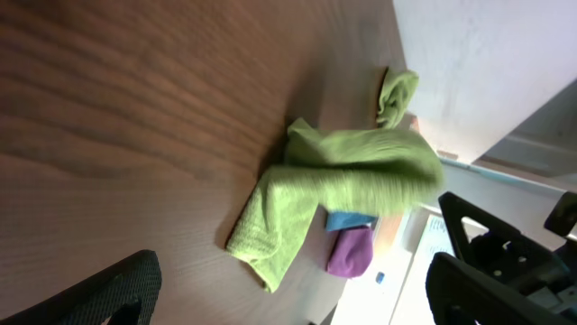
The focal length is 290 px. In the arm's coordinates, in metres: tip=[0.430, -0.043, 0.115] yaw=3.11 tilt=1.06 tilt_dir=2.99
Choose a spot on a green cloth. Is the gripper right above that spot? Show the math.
Green cloth: pixel (363, 171)
Where the gripper would land: (73, 161)
Gap right in the picture ≈ 0.200 m
Gap up in the picture ≈ -0.087 m
Picture right, in the arm's axes = (cos(yaw), sin(yaw)) = (cos(3.11), sin(3.11)) = (-1.000, 0.032)
Picture up, in the arm's axes = (-sin(yaw), cos(yaw)) = (-0.032, -1.000)
Move = gap right * picture right + gap up * picture up = 0.200 * (-1.000, 0.032) + (-0.087) * (-0.032, -1.000) = (-0.197, 0.093) m
New position = tip + move = (0.430, -0.043) + (-0.197, 0.093) = (0.233, 0.050) m
Distance to move = sqrt((-0.197)^2 + 0.093^2) = 0.218 m
Lined up (within 0.02 m)? 0.218 >= 0.02, so no
